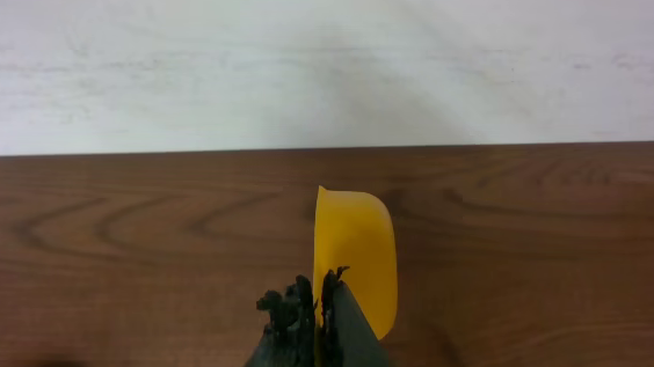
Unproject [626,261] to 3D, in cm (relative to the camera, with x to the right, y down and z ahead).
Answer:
(33.4, 8.7, 43.2)

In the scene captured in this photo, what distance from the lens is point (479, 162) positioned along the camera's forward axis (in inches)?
19.34

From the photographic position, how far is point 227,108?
416 mm

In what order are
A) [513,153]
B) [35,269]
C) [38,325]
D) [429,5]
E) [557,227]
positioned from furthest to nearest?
[513,153], [557,227], [35,269], [38,325], [429,5]

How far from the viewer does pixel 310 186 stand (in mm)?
459

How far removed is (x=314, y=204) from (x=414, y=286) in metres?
0.14

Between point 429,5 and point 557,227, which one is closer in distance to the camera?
point 429,5

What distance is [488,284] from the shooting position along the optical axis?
40.9 cm

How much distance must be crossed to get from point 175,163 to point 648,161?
612mm

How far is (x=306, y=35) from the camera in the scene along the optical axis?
0.34 metres

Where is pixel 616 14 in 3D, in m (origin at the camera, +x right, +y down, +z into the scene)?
(0.261, -0.153, 0.349)

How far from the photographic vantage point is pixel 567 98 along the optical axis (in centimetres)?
43.9

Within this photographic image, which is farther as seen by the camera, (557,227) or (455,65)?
(557,227)

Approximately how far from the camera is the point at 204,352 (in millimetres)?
358

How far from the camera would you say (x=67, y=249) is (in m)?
0.40

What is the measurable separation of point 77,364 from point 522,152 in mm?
561

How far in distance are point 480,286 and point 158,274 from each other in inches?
13.55
